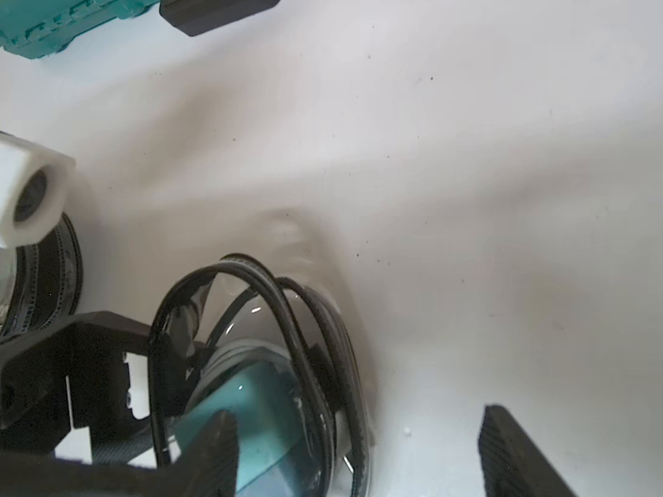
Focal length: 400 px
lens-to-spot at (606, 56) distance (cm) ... 14.4
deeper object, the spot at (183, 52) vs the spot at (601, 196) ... spot at (183, 52)
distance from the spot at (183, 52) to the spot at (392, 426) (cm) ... 26.9
